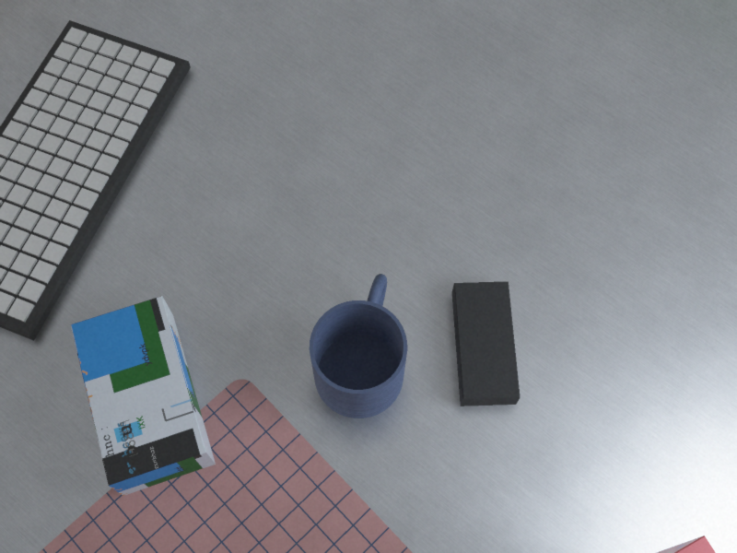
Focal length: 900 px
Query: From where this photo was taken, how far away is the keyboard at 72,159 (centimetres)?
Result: 81.9 cm
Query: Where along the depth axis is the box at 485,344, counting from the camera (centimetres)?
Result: 74.5 cm
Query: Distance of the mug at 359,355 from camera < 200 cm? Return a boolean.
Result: true
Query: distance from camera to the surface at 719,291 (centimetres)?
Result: 78.9 cm
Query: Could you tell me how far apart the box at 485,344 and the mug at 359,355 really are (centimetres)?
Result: 10.5 cm
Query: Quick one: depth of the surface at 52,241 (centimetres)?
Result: 79.0 cm
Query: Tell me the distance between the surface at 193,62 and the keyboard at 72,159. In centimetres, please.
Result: 15.6 cm
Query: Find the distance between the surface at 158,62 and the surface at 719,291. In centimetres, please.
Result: 55.6 cm
